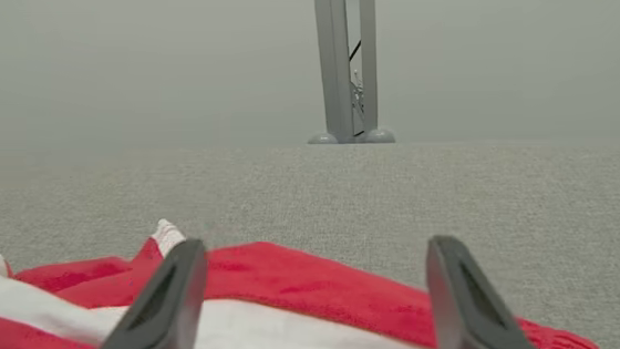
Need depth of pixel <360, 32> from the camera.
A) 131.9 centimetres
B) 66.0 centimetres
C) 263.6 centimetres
B
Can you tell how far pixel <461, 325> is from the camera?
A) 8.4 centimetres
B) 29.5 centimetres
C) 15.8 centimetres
A
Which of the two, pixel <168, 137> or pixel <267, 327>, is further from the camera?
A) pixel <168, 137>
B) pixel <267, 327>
A
